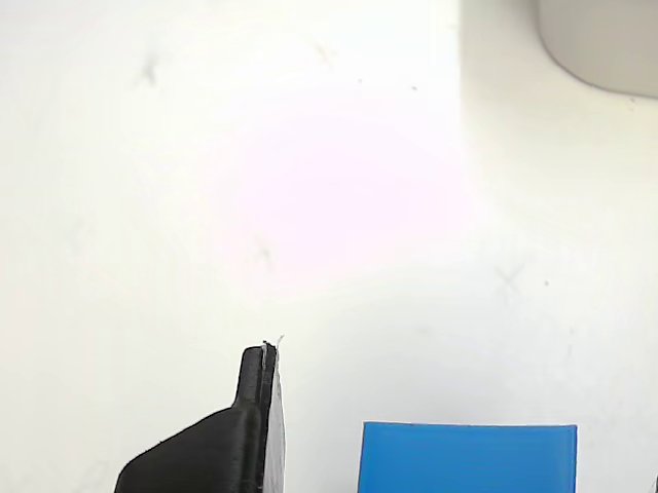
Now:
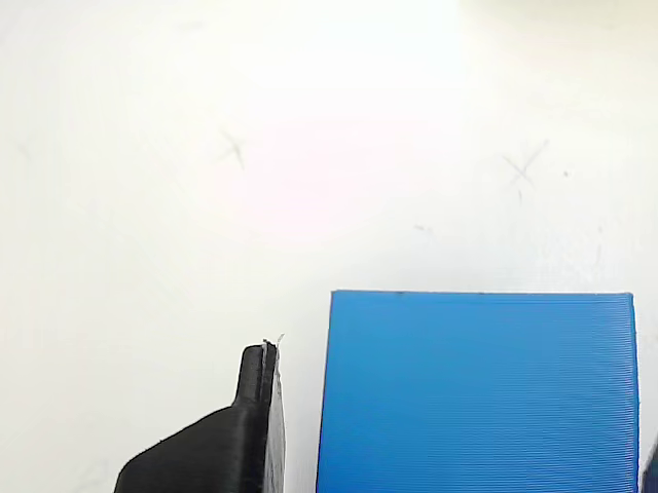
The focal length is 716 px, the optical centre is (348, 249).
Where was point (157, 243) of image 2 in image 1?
[205, 344]
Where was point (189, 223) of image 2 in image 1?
[232, 328]
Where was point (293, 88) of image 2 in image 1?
[318, 211]
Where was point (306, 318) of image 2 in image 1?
[330, 412]
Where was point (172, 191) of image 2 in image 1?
[216, 299]
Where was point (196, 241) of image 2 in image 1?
[238, 344]
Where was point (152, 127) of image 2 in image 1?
[196, 239]
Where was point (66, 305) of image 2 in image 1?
[126, 391]
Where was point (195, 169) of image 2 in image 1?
[235, 281]
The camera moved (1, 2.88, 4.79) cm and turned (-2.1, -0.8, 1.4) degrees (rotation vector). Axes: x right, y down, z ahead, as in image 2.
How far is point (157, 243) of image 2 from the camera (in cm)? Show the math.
Match in image 1: (205, 344)
Lens distortion: small
Without the rotation = (205, 344) rotated by (2.1, 0.8, -1.4) degrees = (218, 321)
Disparity in y = 321 − 243 = 78 px
Pixels from centre = 321 − 249 = 72 px
Depth = (focal length × move down − pixels from centre × move ahead) ÷ disparity = (716 × 2.88 − 72 × 4.79) ÷ 78 = (2062.08 − 344.88) ÷ 78 = 1717.2 ÷ 78 = 22.0 cm
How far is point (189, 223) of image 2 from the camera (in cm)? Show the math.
Match in image 1: (232, 328)
Lens distortion: small
Without the rotation = (232, 328) rotated by (2.1, 0.8, -1.4) degrees = (244, 304)
Disparity in y = 304 − 223 = 81 px
Pixels from centre = 304 − 249 = 55 px
Depth = (focal length × move down − pixels from centre × move ahead) ÷ disparity = (716 × 2.88 − 55 × 4.79) ÷ 81 = (2062.08 − 263.45) ÷ 81 = 1798.63 ÷ 81 = 22.2 cm
